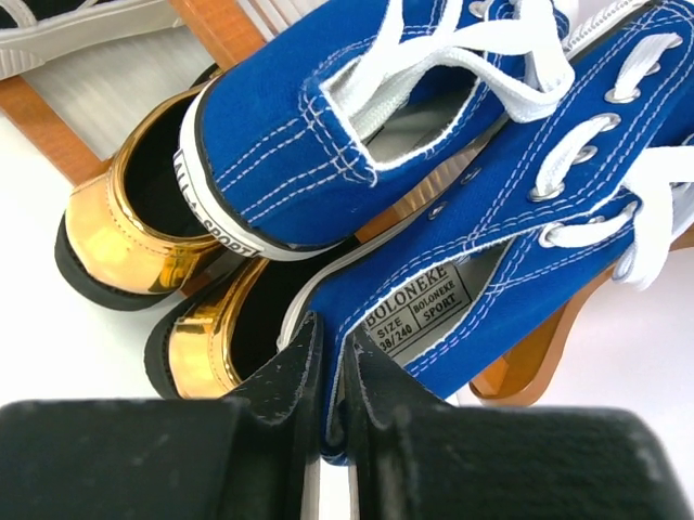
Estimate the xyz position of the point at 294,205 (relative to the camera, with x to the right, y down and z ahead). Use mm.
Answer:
(-14, -15, 110)

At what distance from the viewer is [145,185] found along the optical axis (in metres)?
0.17

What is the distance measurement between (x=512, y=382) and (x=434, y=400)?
0.15 m

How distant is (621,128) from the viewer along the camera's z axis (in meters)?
0.14

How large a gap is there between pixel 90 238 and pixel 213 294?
0.06 meters

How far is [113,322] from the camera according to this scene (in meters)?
0.26

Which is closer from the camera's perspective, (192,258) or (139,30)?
(192,258)

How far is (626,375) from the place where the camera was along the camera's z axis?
28.0 cm

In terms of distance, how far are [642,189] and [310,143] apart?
12.0 centimetres

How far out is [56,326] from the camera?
244 millimetres

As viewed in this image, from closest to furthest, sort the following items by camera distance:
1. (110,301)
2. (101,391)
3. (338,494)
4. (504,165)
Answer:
(504,165), (110,301), (101,391), (338,494)

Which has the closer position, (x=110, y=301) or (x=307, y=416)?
(x=307, y=416)

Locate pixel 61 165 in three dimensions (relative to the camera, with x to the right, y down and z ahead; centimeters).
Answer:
(-16.4, -5.7, 24.1)

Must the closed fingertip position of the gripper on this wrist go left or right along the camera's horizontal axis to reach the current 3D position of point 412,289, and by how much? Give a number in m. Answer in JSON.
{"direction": "right", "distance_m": 0.027}

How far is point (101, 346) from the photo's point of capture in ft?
0.84

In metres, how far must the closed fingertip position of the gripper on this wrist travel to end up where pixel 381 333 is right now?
0.02

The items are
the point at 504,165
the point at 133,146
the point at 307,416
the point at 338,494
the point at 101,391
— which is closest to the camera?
the point at 307,416

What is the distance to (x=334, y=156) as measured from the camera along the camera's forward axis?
8.9 cm

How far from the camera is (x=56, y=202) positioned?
0.25 meters

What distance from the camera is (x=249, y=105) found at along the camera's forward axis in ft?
0.35

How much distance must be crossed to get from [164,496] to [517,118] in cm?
12.6

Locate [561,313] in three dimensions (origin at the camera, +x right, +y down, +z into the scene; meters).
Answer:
(0.115, 0.027, 0.226)

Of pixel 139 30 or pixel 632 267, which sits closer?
pixel 632 267

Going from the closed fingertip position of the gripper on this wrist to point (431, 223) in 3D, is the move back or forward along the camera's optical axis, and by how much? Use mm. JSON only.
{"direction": "back", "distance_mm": 18}

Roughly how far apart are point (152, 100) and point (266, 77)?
0.22m

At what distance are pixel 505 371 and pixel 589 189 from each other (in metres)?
0.12

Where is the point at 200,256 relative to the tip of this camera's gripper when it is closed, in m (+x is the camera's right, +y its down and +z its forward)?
(-0.062, -0.023, 0.042)
